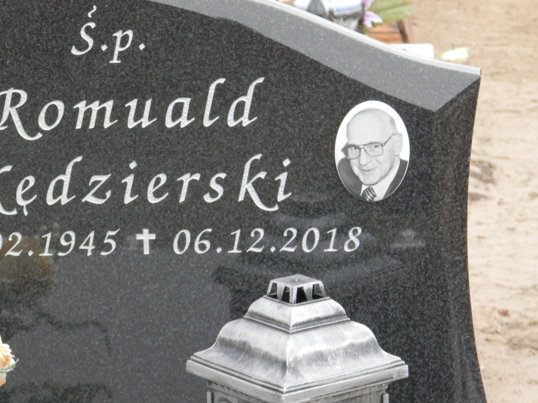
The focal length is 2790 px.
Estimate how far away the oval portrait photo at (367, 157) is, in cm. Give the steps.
Edges: (372, 100), (372, 202)
True size ≈ 12.0 cm
Apparent size = 202 - 100 = 102 px
Distance from the camera = focal length * true size / apparent size = 2790 * 12.0 / 102 = 328.2 cm
